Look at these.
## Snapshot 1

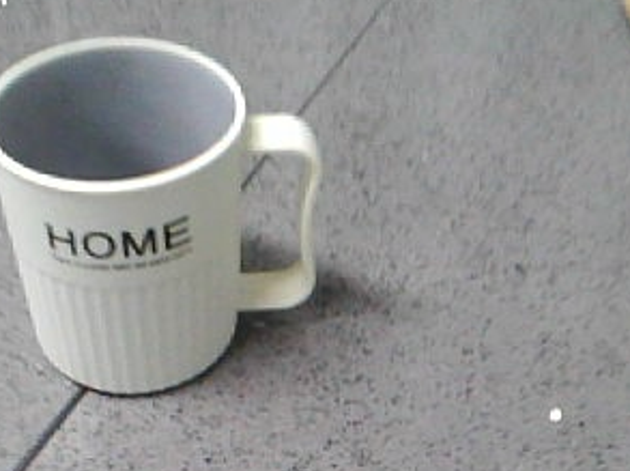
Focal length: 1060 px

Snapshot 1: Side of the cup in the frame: left.
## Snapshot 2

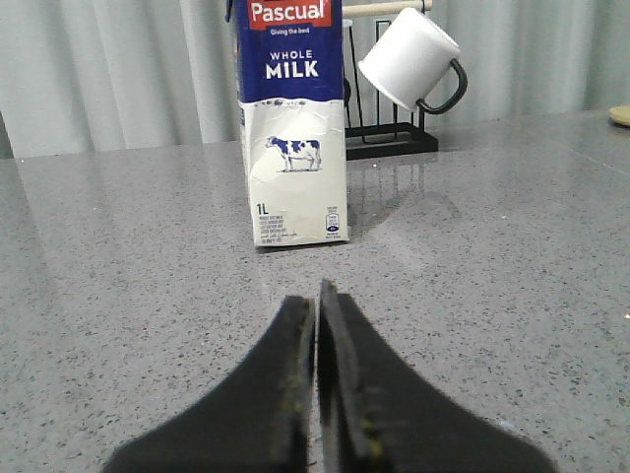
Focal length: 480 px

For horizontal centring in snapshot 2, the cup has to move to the left.
